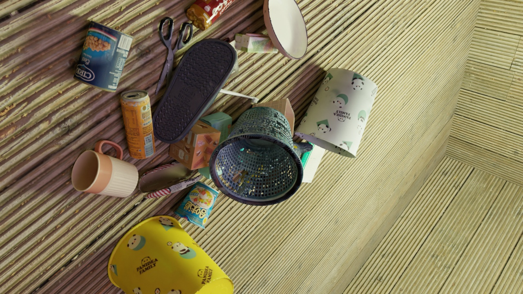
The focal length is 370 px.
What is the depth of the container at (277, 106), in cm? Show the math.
Edges: (252, 105), (293, 135)
True size across the line of sight ≈ 14.7 cm
Size in pixels = sqrt((293 - 252)^2 + (135 - 105)^2) = 51 px
Distance = focal length * true size / size in pixels = 370 * 14.7 / 51 = 106.6 cm
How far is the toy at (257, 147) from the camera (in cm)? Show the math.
Edges: (237, 191), (313, 145)
True size across the line of sight ≈ 29.7 cm
Size in pixels = sqrt((313 - 237)^2 + (191 - 145)^2) = 89 px
Distance = focal length * true size / size in pixels = 370 * 29.7 / 89 = 123.5 cm
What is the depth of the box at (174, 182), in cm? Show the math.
Edges: (143, 195), (202, 177)
True size across the line of sight ≈ 15.5 cm
Size in pixels = sqrt((202 - 143)^2 + (195 - 177)^2) = 62 px
Distance = focal length * true size / size in pixels = 370 * 15.5 / 62 = 92.5 cm
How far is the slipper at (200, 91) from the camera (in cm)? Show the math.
Edges: (221, 39), (160, 140)
True size across the line of sight ≈ 27.2 cm
Size in pixels = sqrt((221 - 160)^2 + (140 - 39)^2) = 118 px
Distance = focal length * true size / size in pixels = 370 * 27.2 / 118 = 85.3 cm
